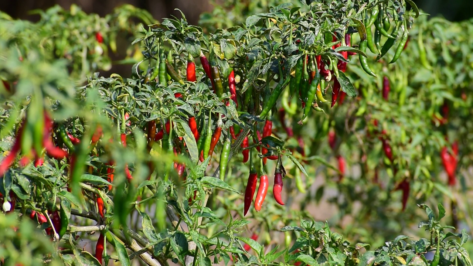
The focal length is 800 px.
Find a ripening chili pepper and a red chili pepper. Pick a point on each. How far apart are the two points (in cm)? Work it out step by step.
Ripening chili pepper: at (250, 186), depth ≈ 98.4 cm
Red chili pepper: at (266, 134), depth ≈ 100.9 cm
Gap in the image plane ≈ 6.8 cm
Depth gap = 100.9 − 98.4 = 2.5 cm
Distance = √(gap in the image plane² + depth gap²) = √(6.8² + 2.5²) = 7.2 cm
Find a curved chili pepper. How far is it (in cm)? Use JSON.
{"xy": [261, 190], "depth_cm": 99.9}
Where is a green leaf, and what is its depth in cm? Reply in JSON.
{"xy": [189, 139], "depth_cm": 87.4}
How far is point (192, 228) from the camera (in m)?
0.88
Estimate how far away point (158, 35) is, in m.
0.96
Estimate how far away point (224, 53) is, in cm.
94.3
